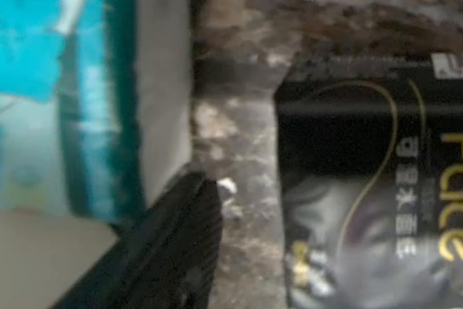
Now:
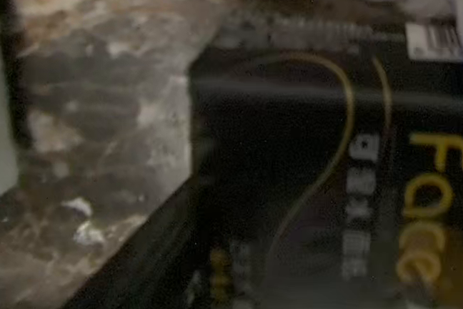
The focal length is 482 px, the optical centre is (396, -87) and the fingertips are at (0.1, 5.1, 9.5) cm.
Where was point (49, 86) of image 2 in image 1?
[219, 85]
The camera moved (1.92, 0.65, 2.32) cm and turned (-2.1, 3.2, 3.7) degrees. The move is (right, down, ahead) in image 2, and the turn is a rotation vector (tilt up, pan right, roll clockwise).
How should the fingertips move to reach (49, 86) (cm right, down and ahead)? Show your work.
In image 1: (219, 85)
Lens distortion: small
Without the rotation = (219, 85) rotated by (2.1, -3.2, -3.7) degrees = (201, 81)
Shift in x = 201 - 49 = 152 px
Pixels from centre = 201 - 396 = -195 px
Depth = (focal length * move right - pixels from centre * move ahead) / shift = (482 * 1.92 - (-195) * 2.32) / 152 = (925.44 - (-452.4)) / 152 = 1377.84 / 152 = 9.1 cm
Right of the camera ~ -6.6 cm
Down from the camera ~ 3.0 cm
Offset = (right, down, depth) - fingertips = (-6.6, 3.0, 9.1) - (0.1, 5.1, 9.5) = (-6.7, -2.1, -0.4) cm
If I closed now, would that point be between the fingertips? no
